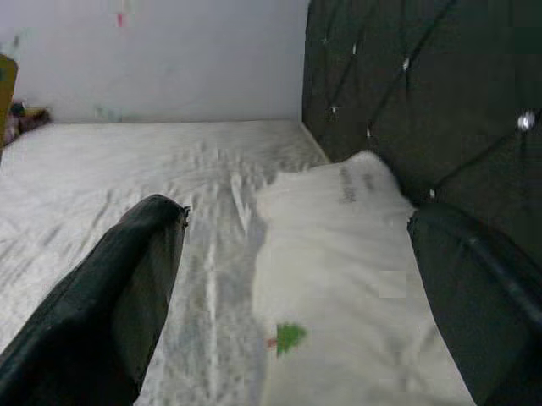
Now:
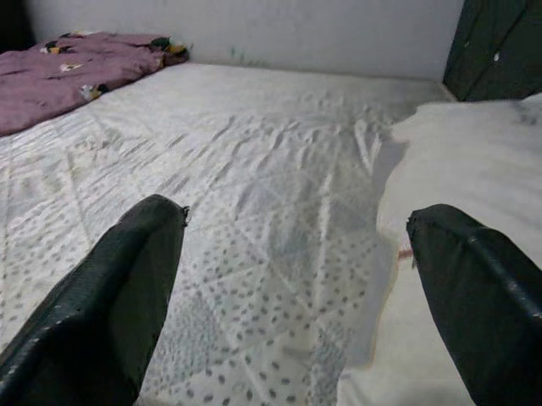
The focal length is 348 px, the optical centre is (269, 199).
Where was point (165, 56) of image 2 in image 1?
[20, 122]
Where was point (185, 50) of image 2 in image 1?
[43, 112]
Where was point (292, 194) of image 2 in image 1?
[180, 276]
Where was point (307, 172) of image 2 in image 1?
[191, 246]
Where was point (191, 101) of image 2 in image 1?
[61, 179]
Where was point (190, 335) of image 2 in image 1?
out of view
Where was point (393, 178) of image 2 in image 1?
[259, 260]
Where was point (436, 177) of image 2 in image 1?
[288, 263]
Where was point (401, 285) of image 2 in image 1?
[272, 373]
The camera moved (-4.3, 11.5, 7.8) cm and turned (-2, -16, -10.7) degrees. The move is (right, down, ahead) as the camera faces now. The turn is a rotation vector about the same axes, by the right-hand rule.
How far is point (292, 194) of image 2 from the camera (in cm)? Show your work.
In image 1: (180, 276)
Lens distortion: small
Corrected for the turn = (180, 276) rotated by (2, 16, 10.7) degrees = (268, 253)
Disparity in y = 253 - 194 = 59 px
Pixels from centre = 253 - 199 = 54 px
Depth = (focal length × move down - pixels from centre × move ahead) / disparity = (348 × 11.5 - 54 × 7.8) / 59 = (4002 - 421.2) / 59 = 3580.8 / 59 = 60.7 cm
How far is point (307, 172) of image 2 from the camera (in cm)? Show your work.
In image 1: (191, 246)
Lens distortion: small
Corrected for the turn = (191, 246) rotated by (2, 16, 10.7) degrees = (283, 227)
Disparity in y = 227 - 172 = 55 px
Pixels from centre = 227 - 199 = 28 px
Depth = (focal length × move down - pixels from centre × move ahead) / disparity = (348 × 11.5 - 28 × 7.8) / 55 = (4002 - 218.4) / 55 = 3783.6 / 55 = 68.8 cm
